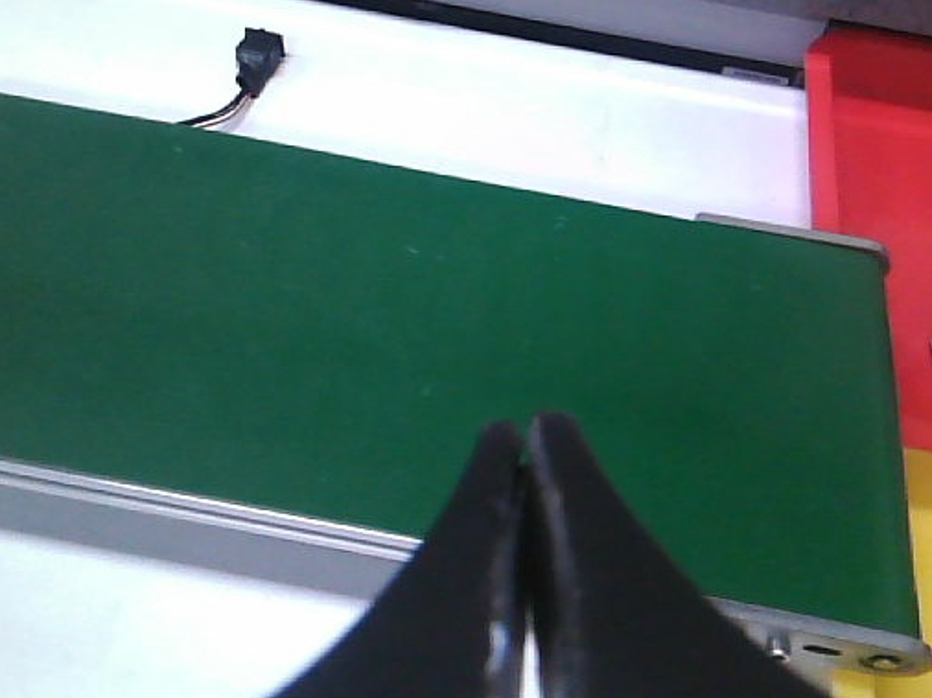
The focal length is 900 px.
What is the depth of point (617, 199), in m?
0.464
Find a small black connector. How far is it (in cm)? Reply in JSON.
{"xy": [260, 52], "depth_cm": 49.0}
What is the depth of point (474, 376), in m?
0.316
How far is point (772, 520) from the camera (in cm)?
29.4
